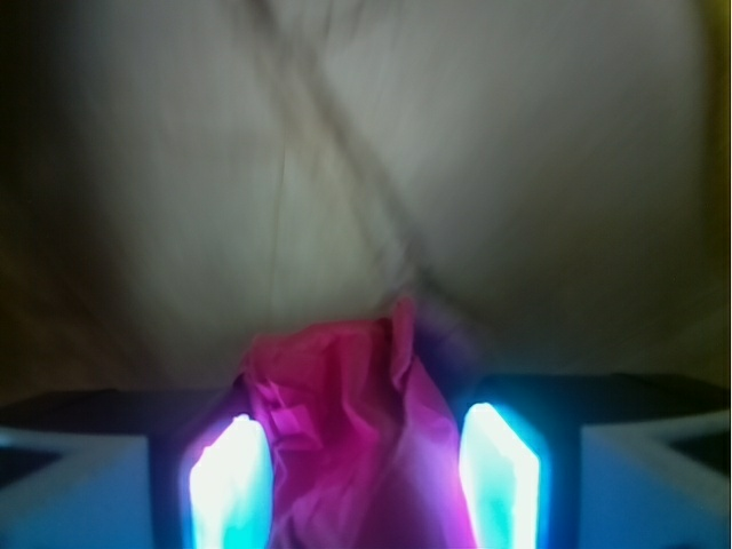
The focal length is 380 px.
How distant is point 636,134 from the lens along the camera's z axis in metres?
0.07

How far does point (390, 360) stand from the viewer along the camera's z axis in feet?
0.28

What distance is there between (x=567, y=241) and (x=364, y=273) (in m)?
0.05

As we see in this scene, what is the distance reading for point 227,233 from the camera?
0.316ft

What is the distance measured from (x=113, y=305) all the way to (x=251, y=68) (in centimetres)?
8.0

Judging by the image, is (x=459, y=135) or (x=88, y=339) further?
(x=88, y=339)

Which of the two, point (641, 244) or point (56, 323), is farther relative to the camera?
point (56, 323)

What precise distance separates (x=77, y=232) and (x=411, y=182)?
0.10m

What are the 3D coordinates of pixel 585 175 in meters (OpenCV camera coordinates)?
(0.050, -0.022, 0.077)

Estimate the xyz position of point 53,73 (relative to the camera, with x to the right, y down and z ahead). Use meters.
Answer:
(-0.075, -0.052, 0.087)

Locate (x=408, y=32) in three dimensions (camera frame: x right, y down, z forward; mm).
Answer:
(12, -50, 74)

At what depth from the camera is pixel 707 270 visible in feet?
0.25

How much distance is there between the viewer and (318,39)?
77 millimetres

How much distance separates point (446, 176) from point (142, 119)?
0.243 feet

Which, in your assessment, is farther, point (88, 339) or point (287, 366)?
point (88, 339)

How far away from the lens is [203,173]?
9.2 cm

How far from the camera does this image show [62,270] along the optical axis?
11.1 centimetres

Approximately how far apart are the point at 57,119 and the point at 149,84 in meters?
0.03

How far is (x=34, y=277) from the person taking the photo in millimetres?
114

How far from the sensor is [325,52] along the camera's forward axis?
0.08 metres

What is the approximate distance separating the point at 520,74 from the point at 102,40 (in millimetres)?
94
